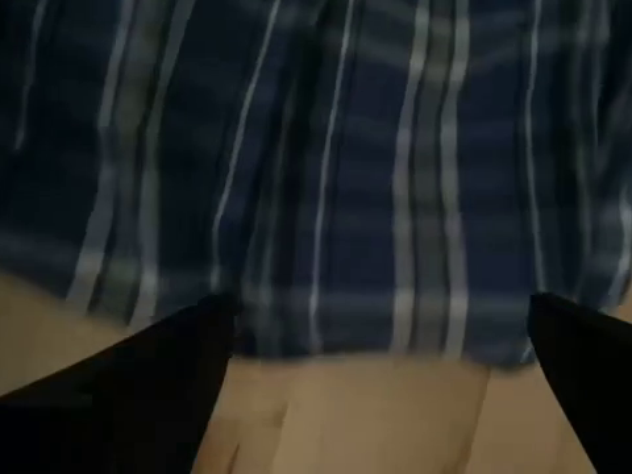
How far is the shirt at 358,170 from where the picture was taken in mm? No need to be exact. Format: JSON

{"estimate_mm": 193}

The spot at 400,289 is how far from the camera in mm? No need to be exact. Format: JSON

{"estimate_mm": 191}

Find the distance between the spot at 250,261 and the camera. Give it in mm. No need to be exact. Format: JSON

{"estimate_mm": 184}

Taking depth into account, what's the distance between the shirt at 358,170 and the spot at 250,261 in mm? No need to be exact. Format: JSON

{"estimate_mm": 63}

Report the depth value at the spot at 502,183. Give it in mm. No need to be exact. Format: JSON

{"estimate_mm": 202}

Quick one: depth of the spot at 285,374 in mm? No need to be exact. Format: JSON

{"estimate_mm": 186}

